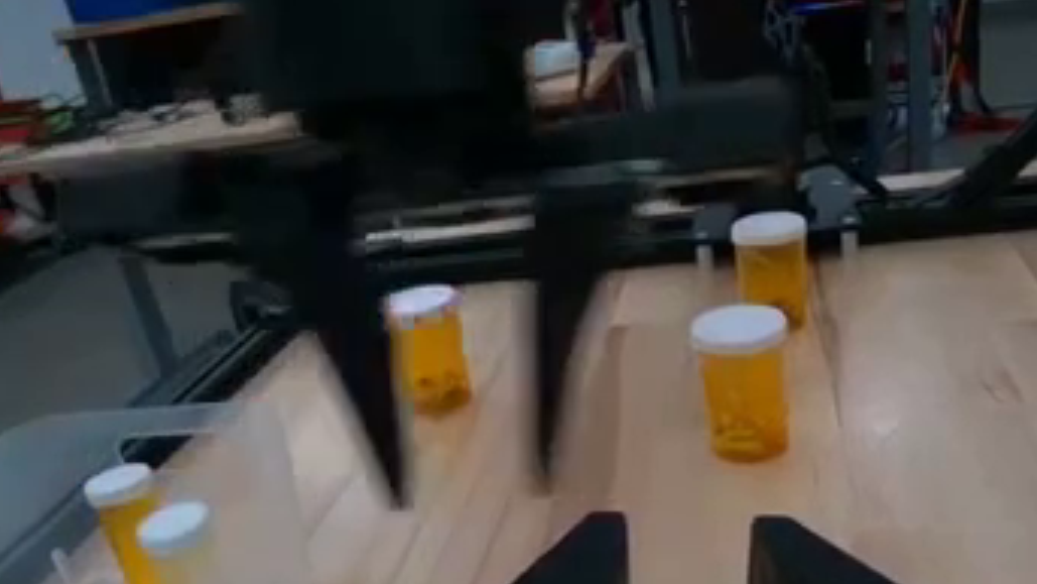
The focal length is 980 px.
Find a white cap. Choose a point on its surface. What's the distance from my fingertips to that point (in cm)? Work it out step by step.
Where the fingertips would meet: pixel (705, 572), depth: about 11.0 cm
White cap: pixel (745, 328), depth: about 46.0 cm
Forward = object depth - fingertip depth = 46.0 - 11.0 = 35.0 cm
Right of the fingertips: about 5.1 cm
Down from the fingertips: about -5.3 cm
Straight-line distance = sqrt(forward^2 + right^2 + down^2) = sqrt(35.0^2 + 5.1^2 + (-5.3)^2) = 35.8 cm
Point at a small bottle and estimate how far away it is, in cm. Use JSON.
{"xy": [119, 491], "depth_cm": 40.3}
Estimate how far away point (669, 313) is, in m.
0.67
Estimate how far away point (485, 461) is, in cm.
51.4
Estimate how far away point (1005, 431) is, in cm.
47.2
